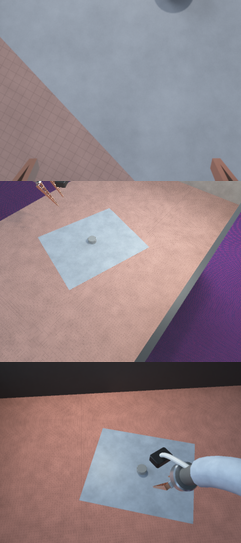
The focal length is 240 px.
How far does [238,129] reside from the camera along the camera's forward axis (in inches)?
10.69

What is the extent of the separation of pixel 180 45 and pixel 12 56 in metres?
0.19

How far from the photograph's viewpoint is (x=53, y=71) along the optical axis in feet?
0.91

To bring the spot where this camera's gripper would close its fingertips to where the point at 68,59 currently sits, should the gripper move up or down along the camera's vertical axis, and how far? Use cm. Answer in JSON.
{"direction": "up", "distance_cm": 6.2}

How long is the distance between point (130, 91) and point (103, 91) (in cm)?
3.1

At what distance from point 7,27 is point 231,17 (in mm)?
251

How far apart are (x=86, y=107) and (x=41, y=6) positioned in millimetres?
125

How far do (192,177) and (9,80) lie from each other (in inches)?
9.37

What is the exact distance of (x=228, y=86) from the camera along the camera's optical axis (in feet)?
0.89

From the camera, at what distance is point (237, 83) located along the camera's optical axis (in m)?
0.27

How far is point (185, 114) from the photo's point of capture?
273 mm

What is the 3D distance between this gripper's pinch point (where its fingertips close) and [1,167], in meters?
0.25

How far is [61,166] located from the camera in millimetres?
283

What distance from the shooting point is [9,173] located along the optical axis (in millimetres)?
287

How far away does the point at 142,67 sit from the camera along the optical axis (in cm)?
27.3

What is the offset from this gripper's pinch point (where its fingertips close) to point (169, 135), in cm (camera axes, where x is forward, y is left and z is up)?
(18.5, -5.3, -2.4)

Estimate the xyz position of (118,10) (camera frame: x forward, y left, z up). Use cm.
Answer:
(27.1, 0.2, 8.9)

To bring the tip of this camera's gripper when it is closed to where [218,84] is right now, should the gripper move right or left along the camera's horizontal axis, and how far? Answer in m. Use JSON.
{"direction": "right", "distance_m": 0.108}

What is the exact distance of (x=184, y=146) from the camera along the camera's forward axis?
27.5 cm

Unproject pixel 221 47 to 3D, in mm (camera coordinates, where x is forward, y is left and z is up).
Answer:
(268, -111, 47)

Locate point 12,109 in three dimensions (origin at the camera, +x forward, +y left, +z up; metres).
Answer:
(0.283, 0.125, -0.022)

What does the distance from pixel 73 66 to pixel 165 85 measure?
0.350ft
